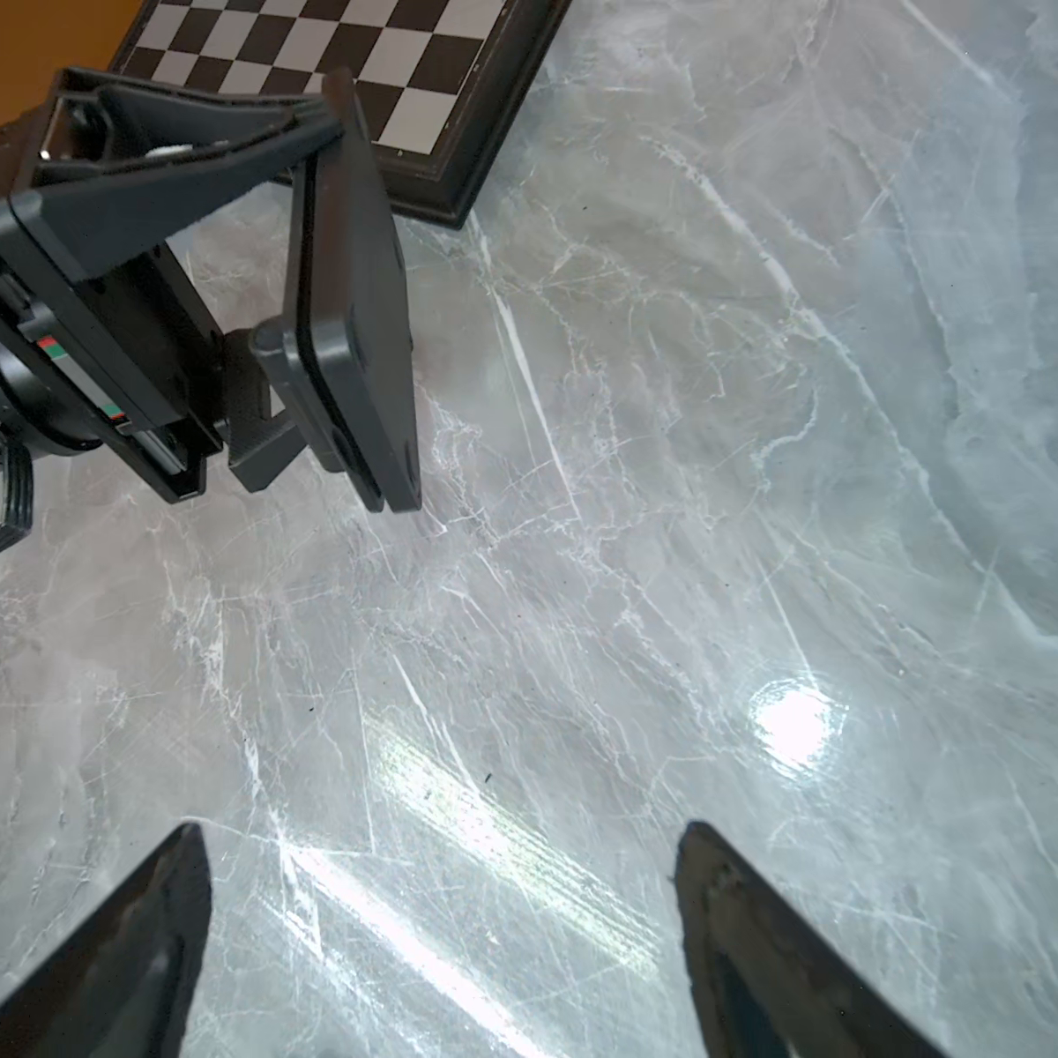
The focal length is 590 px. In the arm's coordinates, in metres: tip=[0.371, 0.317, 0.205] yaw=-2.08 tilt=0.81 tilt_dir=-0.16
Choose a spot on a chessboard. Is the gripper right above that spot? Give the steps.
Chessboard: pixel (440, 60)
Going straight down, the gripper lands at: (588, 757)
Gap right in the image ≈ -0.057 m
Gap up in the image ≈ 0.350 m
Image right, in the arm's axes = (cos(yaw), sin(yaw)) = (cos(-2.08), sin(-2.08)) = (-0.487, -0.873)
Image up, in the arm's axes = (-sin(yaw), cos(yaw)) = (0.873, -0.487)
Move = gap right * image right + gap up * image up = -0.057 * (-0.487, -0.873) + 0.350 * (0.873, -0.487) = (0.333, -0.121) m
New position = tip + move = (0.371, 0.317) + (0.333, -0.121) = (0.704, 0.196) m
Length of the move = sqrt(0.333^2 + (-0.121)^2) = 0.354 m
Lined up (within 0.02 m)? 0.354 >= 0.02, so no
